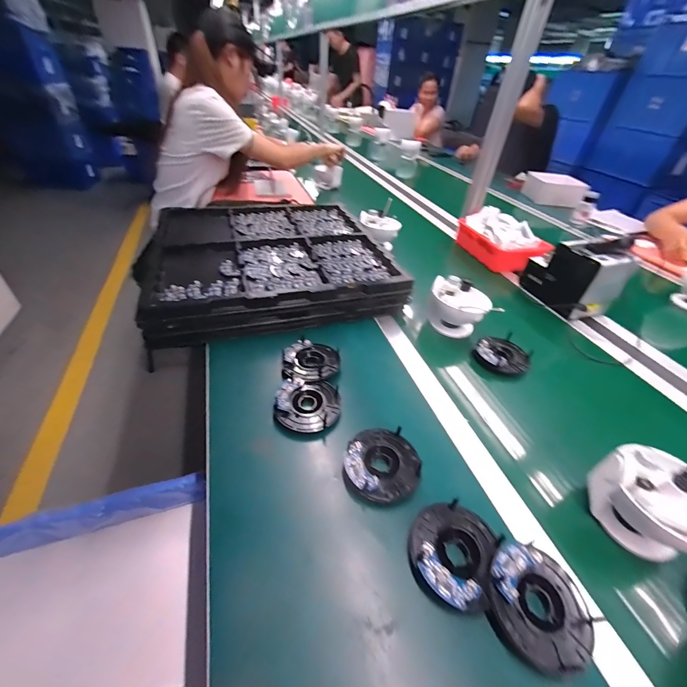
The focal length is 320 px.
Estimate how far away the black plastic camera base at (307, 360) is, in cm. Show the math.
Edge pixels: (281, 360), (340, 360)
Real span ≈ 10.5 cm
Span in the image = 340 − 281 = 59 px
Depth = focal length × real span ÷ span in the image = 320 × 10.5 ÷ 59 = 56.9 cm
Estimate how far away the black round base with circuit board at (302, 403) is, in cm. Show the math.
Edge pixels: (272, 409), (340, 409)
Real span ≈ 10.6 cm
Span in the image = 340 − 272 = 68 px
Depth = focal length × real span ÷ span in the image = 320 × 10.6 ÷ 68 = 49.9 cm
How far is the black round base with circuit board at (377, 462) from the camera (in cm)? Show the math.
Edge pixels: (382, 428), (382, 507)
Real span ≈ 10.6 cm
Span in the image = 507 − 428 = 79 px
Depth = focal length × real span ÷ span in the image = 320 × 10.6 ÷ 79 = 42.9 cm
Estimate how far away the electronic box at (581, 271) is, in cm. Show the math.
Edge pixels: (519, 280), (637, 266)
Real span ≈ 28.8 cm
Span in the image = √((637 − 519)² + (280 − 266)²) = 119 px
Depth = focal length × real span ÷ span in the image = 320 × 28.8 ÷ 119 = 77.4 cm
